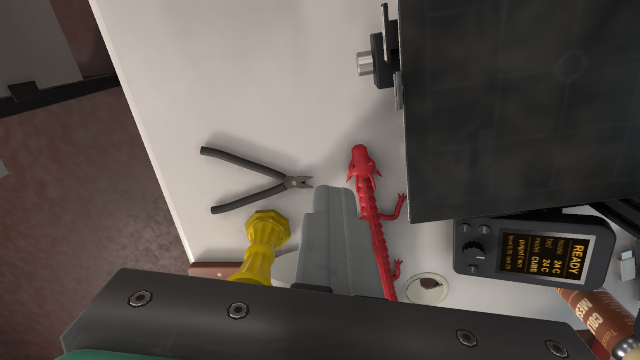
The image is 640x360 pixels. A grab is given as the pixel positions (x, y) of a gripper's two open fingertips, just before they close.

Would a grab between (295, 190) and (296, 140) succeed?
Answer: No

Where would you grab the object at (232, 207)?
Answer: [[264, 156], [264, 204]]

